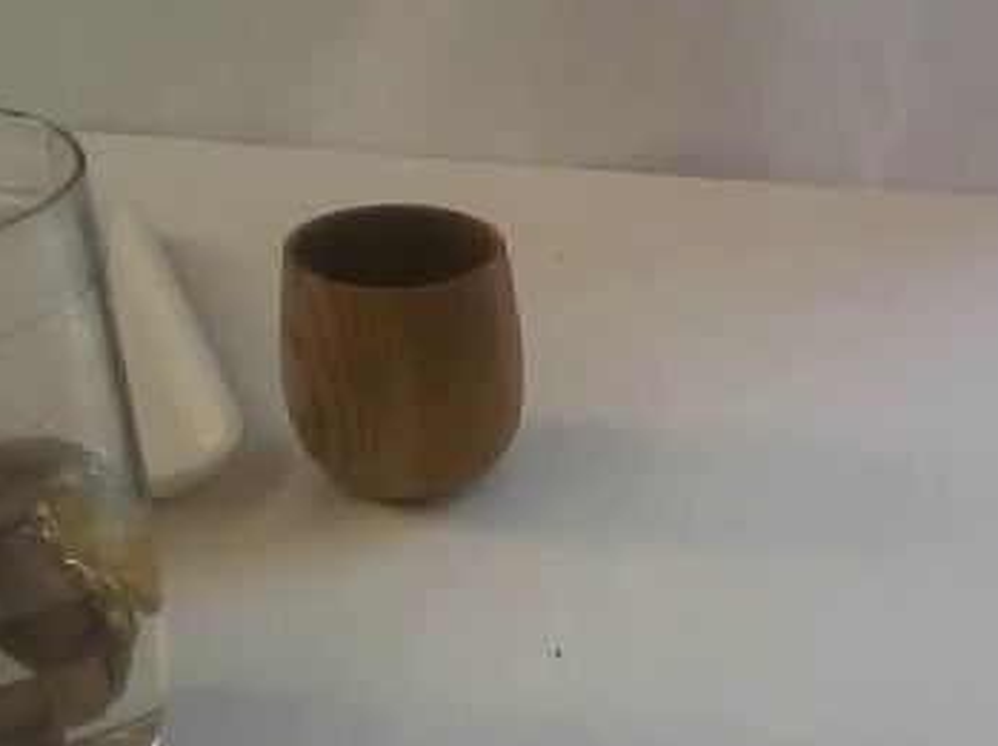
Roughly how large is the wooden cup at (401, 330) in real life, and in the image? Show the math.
Actual span ≈ 9.5 cm
Edge pixels: (401, 207), (401, 501)
Apparent span = 501 - 207 = 294 px
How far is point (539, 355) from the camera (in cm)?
55.7
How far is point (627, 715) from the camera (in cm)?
38.3
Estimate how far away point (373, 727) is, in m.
0.38
